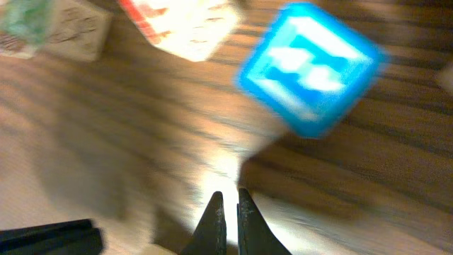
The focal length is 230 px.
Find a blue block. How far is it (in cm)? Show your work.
Pixel: (308, 70)
Endpoints: (263, 38), (355, 102)
Size in pixels = sqrt((355 - 263)**2 + (102 - 38)**2) = 112 px
Actual size ~ 3.3 cm
Depth = focal length * actual size / size in pixels = 230 * 3.3 / 112 = 6.8 cm
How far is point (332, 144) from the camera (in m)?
0.093
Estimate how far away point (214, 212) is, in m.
0.075
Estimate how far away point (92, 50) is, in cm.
13.0
